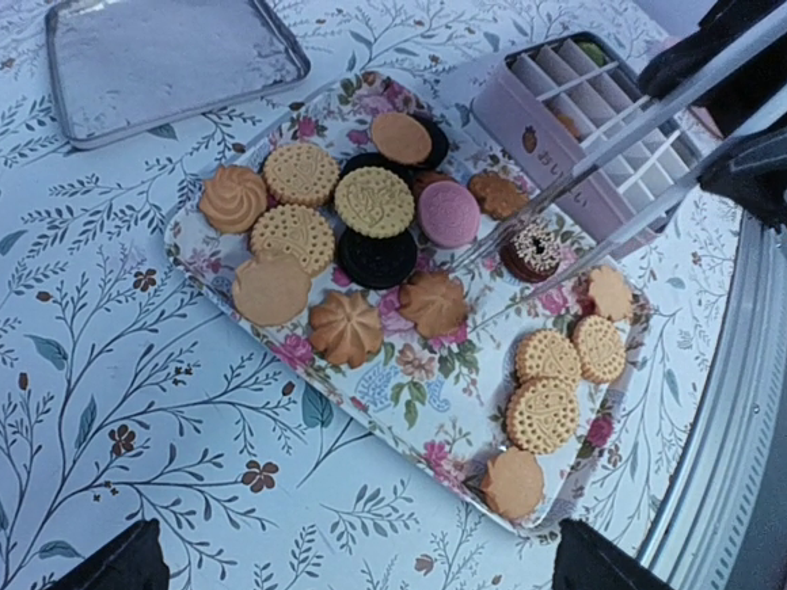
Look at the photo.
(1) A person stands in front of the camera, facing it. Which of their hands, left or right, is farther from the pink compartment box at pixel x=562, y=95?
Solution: Right
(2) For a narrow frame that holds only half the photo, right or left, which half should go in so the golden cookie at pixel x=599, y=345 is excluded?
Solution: Left
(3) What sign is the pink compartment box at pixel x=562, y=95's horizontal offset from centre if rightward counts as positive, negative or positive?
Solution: Positive
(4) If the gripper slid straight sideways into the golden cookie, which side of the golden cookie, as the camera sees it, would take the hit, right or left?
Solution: Left
